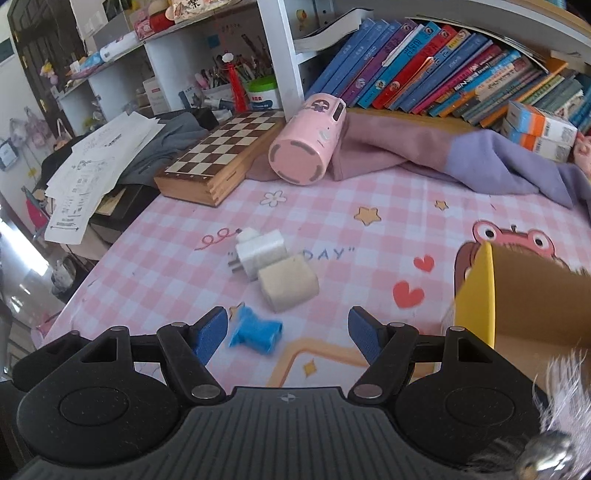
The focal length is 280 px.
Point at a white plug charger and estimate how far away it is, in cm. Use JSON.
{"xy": [261, 253], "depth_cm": 28.9}
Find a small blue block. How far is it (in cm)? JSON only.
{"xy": [256, 332], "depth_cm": 24.5}
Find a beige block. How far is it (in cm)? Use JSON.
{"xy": [288, 284], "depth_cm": 26.9}
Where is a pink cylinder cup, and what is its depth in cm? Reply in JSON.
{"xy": [308, 142], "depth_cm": 34.9}
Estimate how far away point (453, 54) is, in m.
0.331
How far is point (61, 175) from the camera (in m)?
0.577
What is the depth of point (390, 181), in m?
0.389
